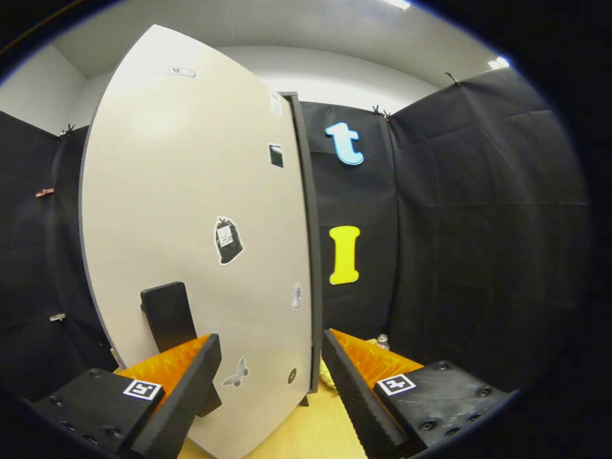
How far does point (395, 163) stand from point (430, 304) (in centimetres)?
81.8

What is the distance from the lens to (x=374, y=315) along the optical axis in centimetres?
107.1

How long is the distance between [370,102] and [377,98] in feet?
0.269

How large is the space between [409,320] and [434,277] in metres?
0.296

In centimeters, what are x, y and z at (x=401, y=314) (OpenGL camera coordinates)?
(52.0, -49.5, -103.0)

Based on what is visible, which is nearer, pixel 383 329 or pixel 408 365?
pixel 408 365

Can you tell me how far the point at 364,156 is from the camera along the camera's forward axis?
1044 millimetres

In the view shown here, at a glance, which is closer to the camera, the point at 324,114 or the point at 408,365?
the point at 408,365

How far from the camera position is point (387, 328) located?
43.27 inches

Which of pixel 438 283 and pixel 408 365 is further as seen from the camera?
pixel 438 283

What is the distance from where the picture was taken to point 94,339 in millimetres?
560

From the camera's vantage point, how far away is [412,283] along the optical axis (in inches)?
39.47

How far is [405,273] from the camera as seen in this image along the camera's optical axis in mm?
1039

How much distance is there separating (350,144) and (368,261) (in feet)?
2.135

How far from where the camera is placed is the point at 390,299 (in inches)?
43.01

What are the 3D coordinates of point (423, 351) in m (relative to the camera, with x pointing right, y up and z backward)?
(0.620, -0.664, -0.840)

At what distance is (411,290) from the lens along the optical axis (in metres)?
0.997

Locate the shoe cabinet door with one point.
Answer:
(181, 211)
